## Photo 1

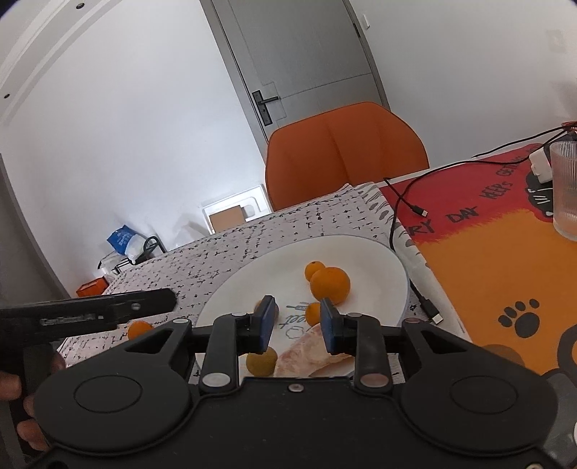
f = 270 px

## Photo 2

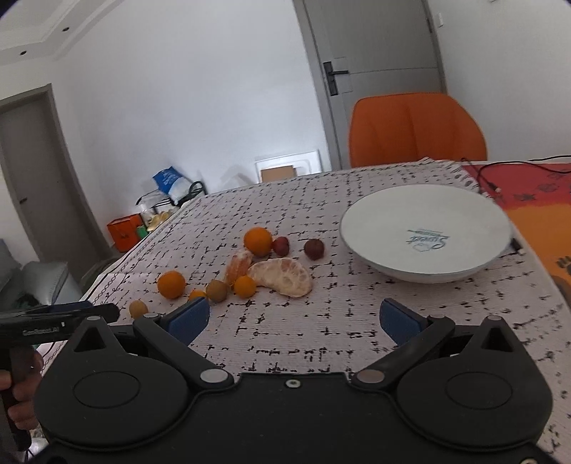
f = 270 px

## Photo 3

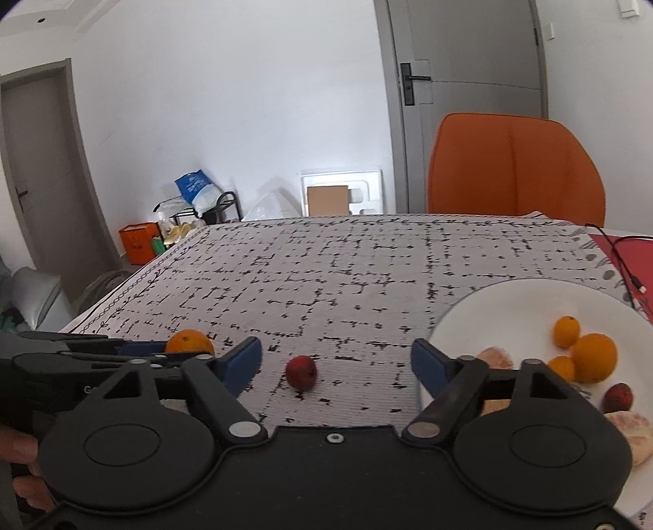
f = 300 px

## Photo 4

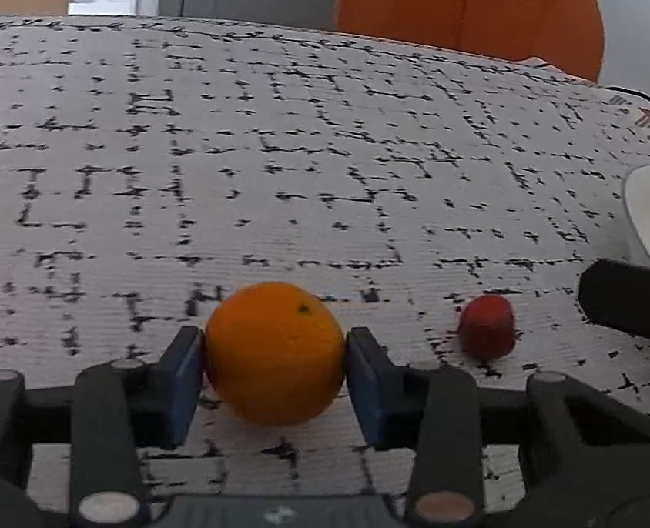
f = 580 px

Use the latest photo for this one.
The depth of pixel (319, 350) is 14.2 centimeters.
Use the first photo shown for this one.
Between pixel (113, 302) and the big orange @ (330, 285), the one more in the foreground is pixel (113, 302).
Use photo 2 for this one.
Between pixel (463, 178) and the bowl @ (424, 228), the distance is 19.7 centimeters.
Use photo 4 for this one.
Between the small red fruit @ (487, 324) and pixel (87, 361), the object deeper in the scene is the small red fruit @ (487, 324).
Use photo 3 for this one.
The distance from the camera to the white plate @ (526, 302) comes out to 21.1 centimeters.
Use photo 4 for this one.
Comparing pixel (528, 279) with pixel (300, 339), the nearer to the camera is pixel (300, 339).
